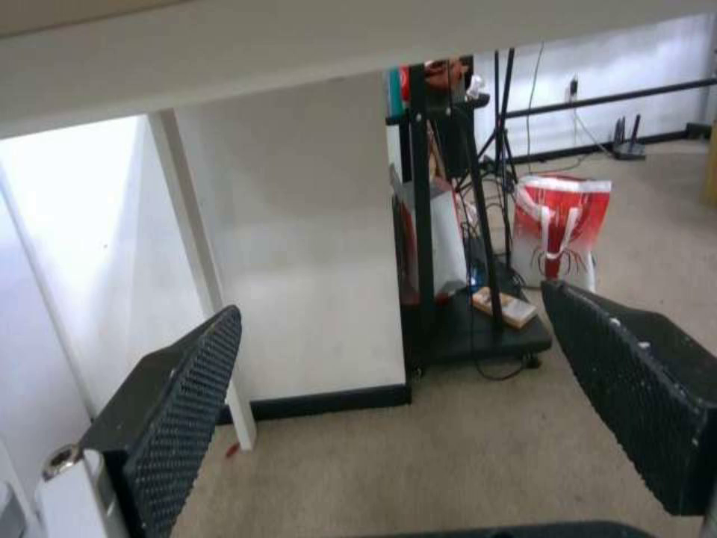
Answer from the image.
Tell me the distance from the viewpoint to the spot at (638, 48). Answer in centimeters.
approx. 261.4 centimeters
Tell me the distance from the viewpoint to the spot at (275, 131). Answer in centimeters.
approx. 80.0 centimeters
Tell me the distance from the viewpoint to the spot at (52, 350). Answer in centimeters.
approx. 89.9 centimeters
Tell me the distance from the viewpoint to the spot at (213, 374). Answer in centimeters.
approx. 9.5 centimeters
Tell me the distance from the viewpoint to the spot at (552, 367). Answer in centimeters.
approx. 105.4 centimeters
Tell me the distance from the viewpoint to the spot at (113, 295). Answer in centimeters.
approx. 93.1 centimeters
